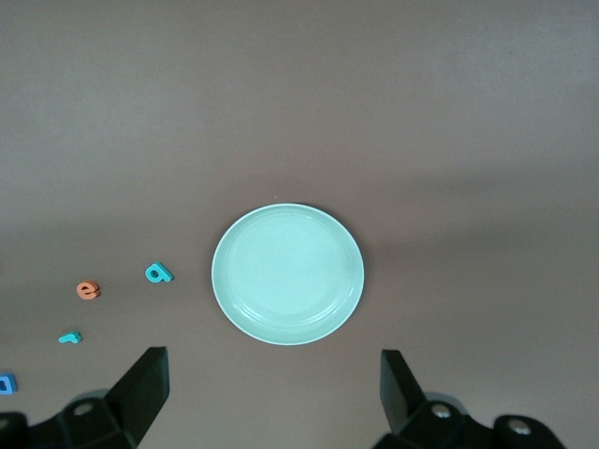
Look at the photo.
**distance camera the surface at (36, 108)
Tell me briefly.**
The distance between the lens and the surface at (36, 108) is 17.3 inches.

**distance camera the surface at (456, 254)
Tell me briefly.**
The distance between the lens and the surface at (456, 254) is 19.2 inches.

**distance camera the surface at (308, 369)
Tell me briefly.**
The distance between the lens and the surface at (308, 369) is 21.0 inches.

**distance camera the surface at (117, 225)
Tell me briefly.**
The distance between the lens and the surface at (117, 225) is 18.8 inches.

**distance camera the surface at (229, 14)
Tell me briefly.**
The distance between the lens and the surface at (229, 14) is 16.3 inches.

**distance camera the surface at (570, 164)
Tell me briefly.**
The distance between the lens and the surface at (570, 164) is 18.0 inches.

